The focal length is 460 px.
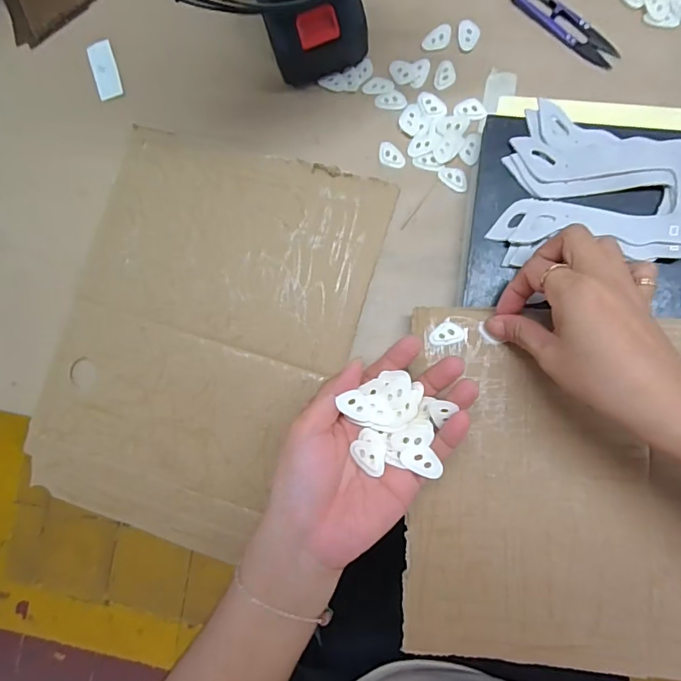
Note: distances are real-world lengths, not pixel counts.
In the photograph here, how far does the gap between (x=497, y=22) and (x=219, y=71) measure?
23.7 centimetres

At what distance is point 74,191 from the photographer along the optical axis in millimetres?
413

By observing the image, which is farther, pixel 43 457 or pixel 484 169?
pixel 43 457

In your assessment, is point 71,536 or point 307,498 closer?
point 307,498

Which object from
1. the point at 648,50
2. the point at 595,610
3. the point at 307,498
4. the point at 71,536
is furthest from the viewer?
the point at 71,536

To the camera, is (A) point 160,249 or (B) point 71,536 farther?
(B) point 71,536

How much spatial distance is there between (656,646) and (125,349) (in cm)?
44.6

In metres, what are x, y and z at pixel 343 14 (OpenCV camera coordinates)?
(0.002, -0.243, 0.344)

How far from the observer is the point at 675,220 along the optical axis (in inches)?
12.58

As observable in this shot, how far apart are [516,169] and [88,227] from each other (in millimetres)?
361

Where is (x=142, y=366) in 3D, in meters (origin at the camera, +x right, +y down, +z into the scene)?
(-0.163, 0.022, 0.380)

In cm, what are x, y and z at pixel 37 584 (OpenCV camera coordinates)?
(-75.9, 61.3, 115.8)

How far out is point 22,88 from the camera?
0.42m

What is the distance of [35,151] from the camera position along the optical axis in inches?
16.33

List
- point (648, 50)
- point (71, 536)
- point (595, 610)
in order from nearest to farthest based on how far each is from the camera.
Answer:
point (595, 610) < point (648, 50) < point (71, 536)

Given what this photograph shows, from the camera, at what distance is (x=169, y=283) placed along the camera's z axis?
1.279ft

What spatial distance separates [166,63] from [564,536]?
19.74 inches

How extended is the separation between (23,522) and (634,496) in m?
1.34

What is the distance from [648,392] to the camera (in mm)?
242

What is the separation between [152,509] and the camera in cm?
37.0

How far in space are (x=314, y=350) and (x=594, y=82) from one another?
1.006ft

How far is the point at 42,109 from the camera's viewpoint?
418 millimetres

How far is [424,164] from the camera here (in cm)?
37.7
